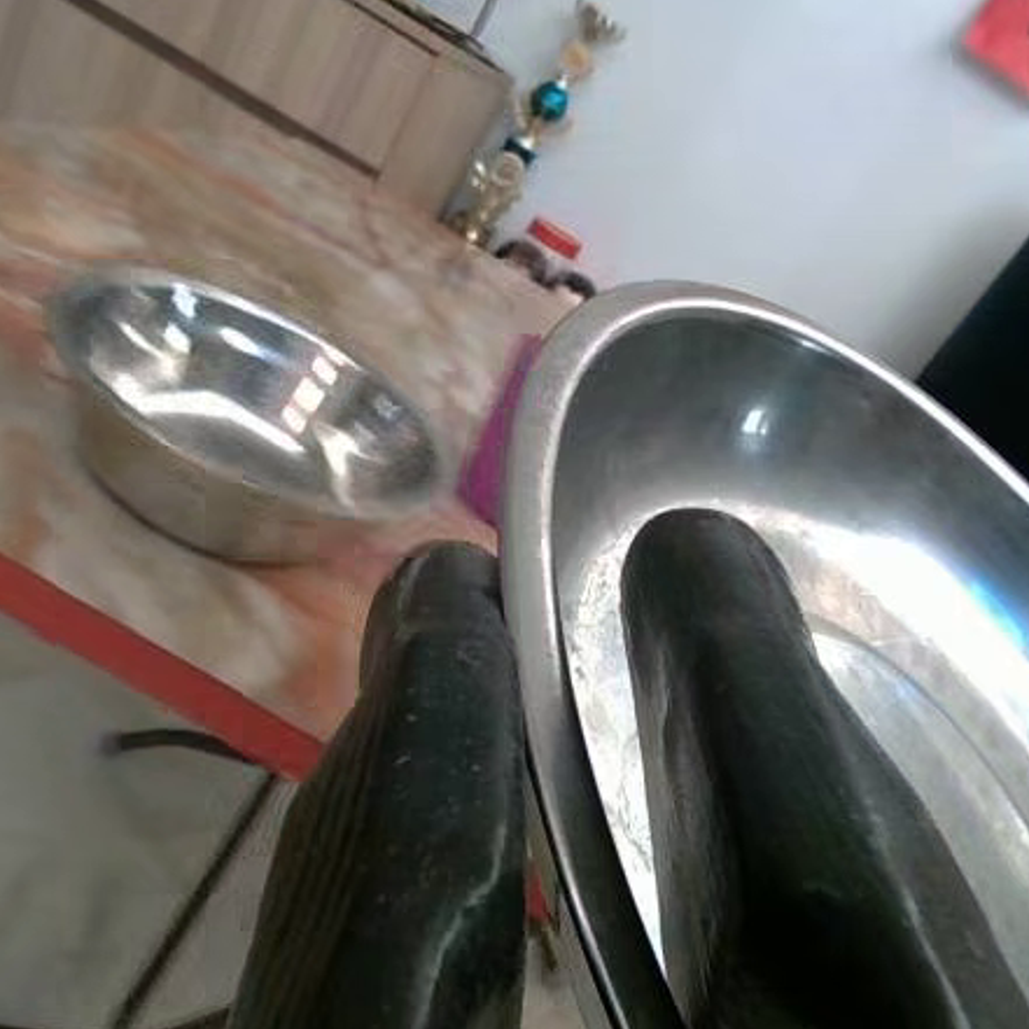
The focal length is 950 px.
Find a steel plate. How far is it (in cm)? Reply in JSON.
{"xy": [922, 663], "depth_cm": 19.2}
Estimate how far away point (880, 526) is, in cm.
19.8
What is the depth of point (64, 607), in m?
0.28
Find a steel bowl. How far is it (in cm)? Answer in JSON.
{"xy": [239, 407], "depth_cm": 37.8}
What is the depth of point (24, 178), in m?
0.54
